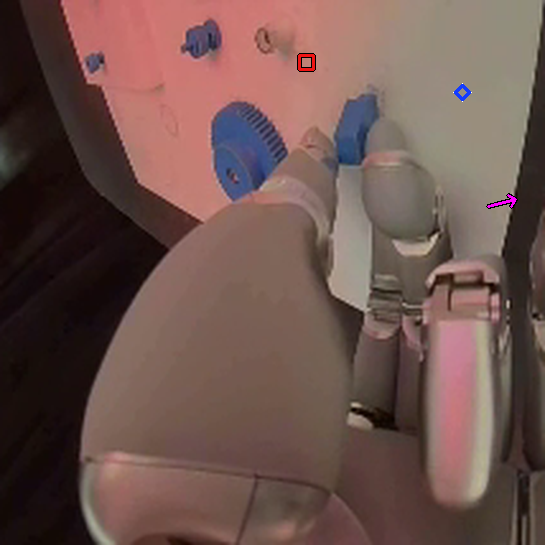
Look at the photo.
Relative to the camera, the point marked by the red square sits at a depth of 136 mm.
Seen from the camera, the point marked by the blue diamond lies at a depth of 98 mm.
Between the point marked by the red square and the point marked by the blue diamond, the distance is 68 mm.
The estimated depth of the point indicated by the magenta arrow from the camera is 105 mm.
